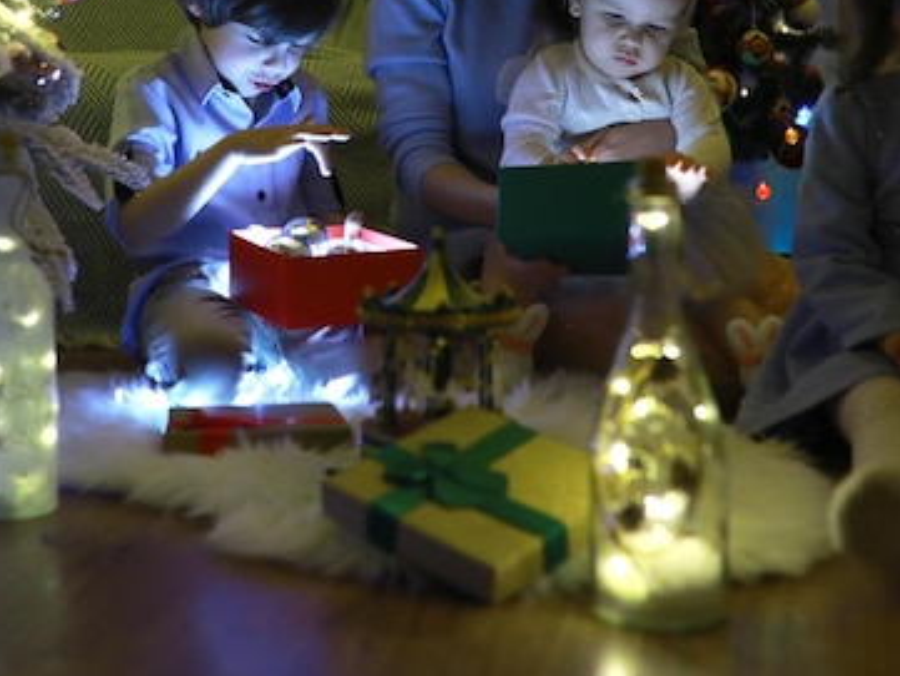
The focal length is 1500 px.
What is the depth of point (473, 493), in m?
1.174
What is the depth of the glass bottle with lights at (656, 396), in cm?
105.6
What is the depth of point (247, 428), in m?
1.487
